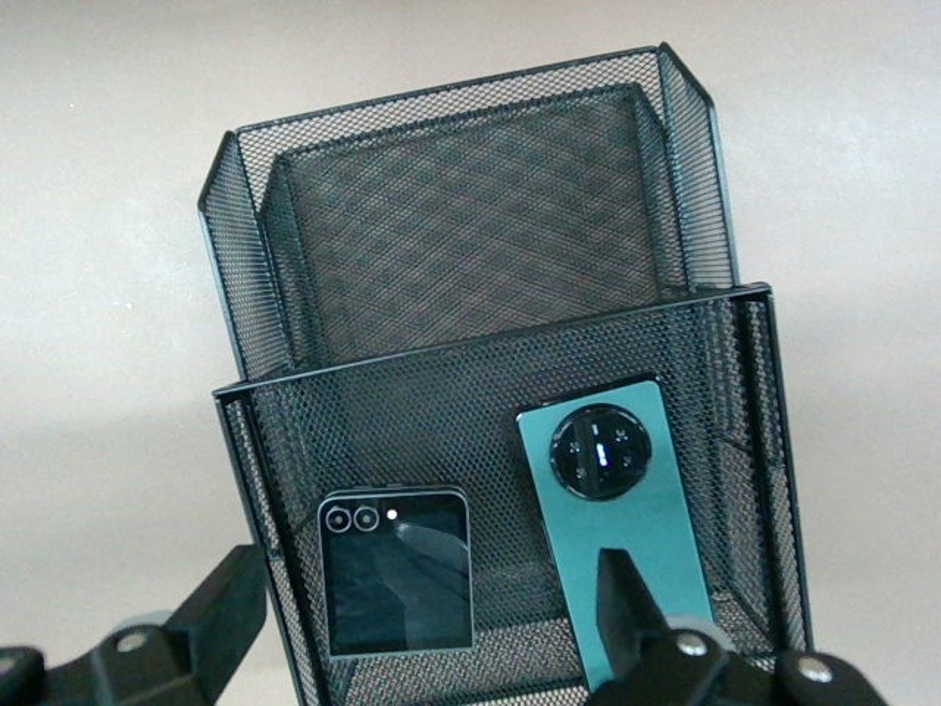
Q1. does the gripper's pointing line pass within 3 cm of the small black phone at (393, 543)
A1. no

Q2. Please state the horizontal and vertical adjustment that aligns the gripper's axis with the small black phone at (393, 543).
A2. left by 2.7 cm, down by 4.3 cm

